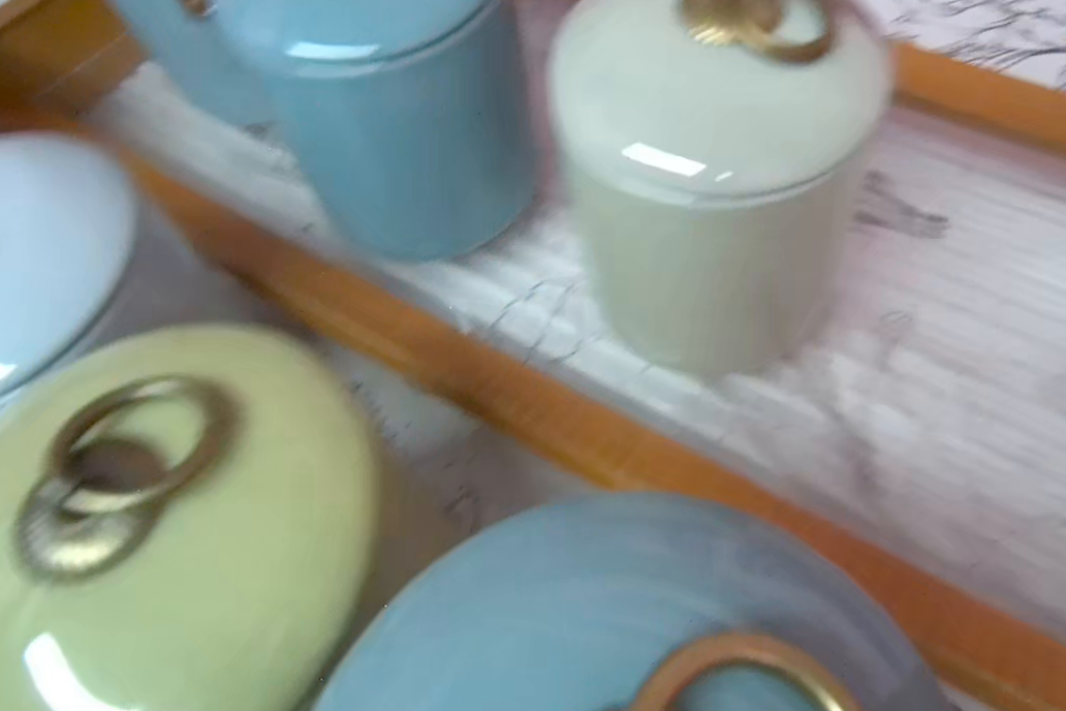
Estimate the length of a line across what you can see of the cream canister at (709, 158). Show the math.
Real size ≈ 6.8 cm
Edge pixels: (552, 110), (850, 202)
Size in pixels = √((850 − 552)² + (202 − 110)²) = 312 px
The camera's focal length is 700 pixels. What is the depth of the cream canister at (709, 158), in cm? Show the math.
Distance from the camera = focal length × real size ÷ size in pixels = 700 × 6.8 ÷ 312 = 15.3 cm
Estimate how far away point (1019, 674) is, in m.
0.16
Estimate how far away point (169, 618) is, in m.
0.10
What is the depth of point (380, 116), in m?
0.17
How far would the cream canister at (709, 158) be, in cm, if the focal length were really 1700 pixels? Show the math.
Distance from the camera = focal length × real size ÷ size in pixels = 1700 × 6.8 ÷ 312 = 37.1 cm
